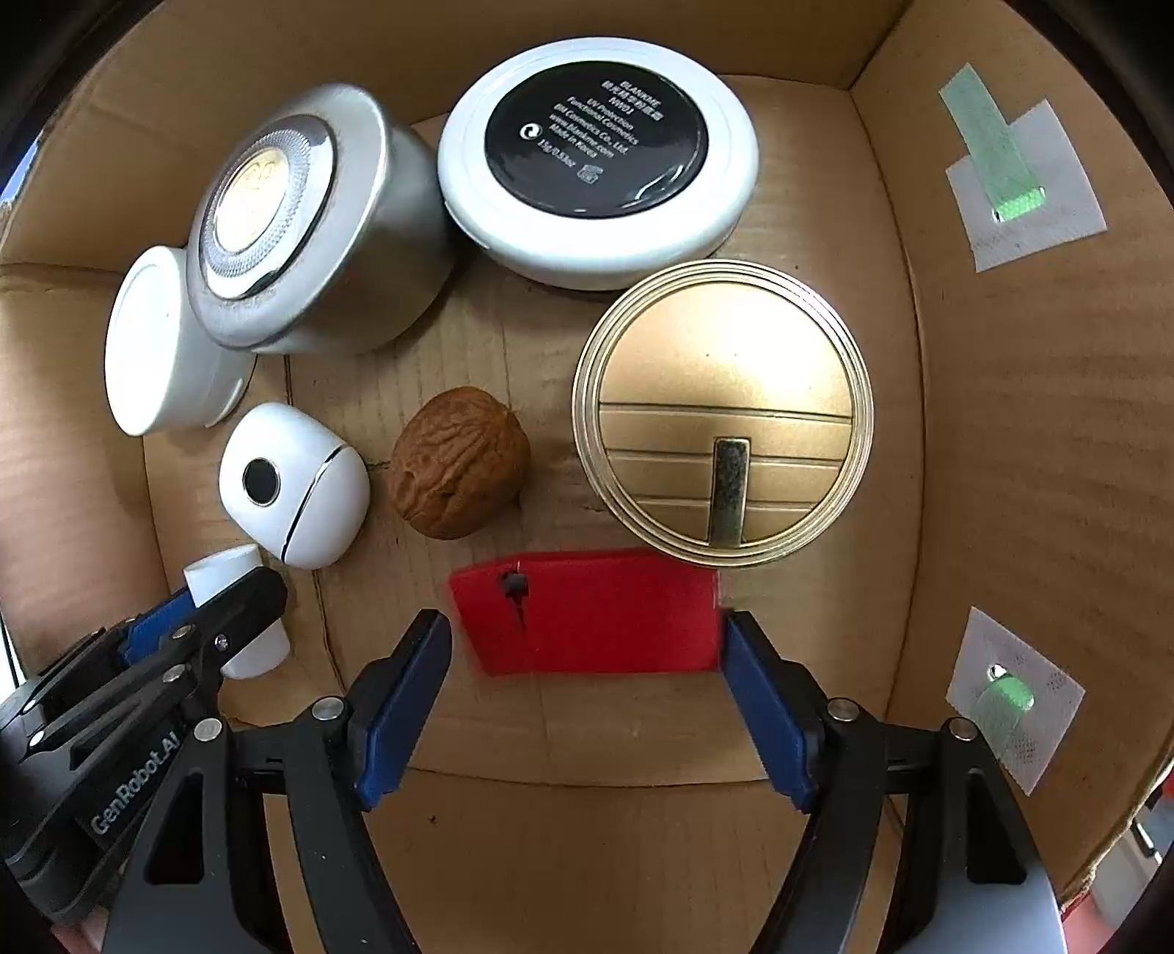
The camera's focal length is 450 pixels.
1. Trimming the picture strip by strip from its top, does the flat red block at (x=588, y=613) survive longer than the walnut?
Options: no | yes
yes
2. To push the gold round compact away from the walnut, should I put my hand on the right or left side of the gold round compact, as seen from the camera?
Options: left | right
left
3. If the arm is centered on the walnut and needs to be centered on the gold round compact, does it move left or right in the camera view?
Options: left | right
right
